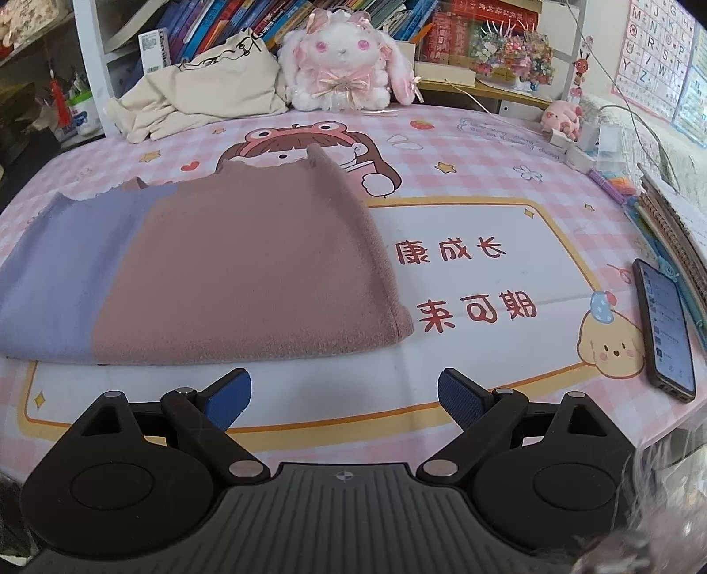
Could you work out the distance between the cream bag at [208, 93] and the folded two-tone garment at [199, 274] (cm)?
39.9 centimeters

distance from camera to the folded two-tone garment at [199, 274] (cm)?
23.1 centimeters

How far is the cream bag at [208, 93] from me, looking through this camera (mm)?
441 millimeters

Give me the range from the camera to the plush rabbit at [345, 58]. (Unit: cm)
39.6 centimeters

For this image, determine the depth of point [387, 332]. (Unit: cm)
20.6 centimeters

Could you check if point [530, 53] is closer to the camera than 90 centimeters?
Yes

